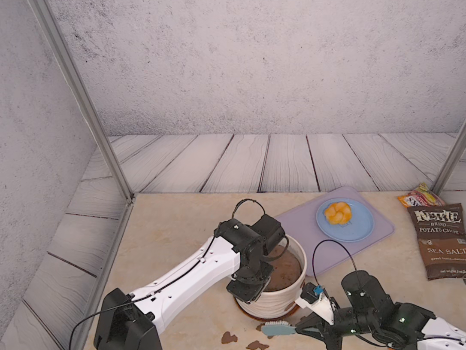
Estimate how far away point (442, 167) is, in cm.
117.1
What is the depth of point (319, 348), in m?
0.860
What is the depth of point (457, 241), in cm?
105.4
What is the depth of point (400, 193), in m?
1.238
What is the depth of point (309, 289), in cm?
65.5
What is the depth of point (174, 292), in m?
0.479
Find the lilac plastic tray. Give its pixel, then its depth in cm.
(380, 227), 111.9 cm
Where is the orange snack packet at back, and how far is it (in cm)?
(421, 196), 118.0 cm
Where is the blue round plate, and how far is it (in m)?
(360, 226), 1.126 m
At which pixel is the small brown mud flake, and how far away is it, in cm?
(255, 344), 87.1 cm
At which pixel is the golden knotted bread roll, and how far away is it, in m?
(338, 213), 1.123 m
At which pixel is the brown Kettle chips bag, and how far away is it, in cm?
(439, 229), 107.3 cm
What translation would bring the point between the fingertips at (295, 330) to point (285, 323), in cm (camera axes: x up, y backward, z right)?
0.7, -2.6, -2.0
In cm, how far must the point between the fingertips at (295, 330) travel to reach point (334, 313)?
11.3
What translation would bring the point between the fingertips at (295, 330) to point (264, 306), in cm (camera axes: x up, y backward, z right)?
2.6, -10.3, -7.0
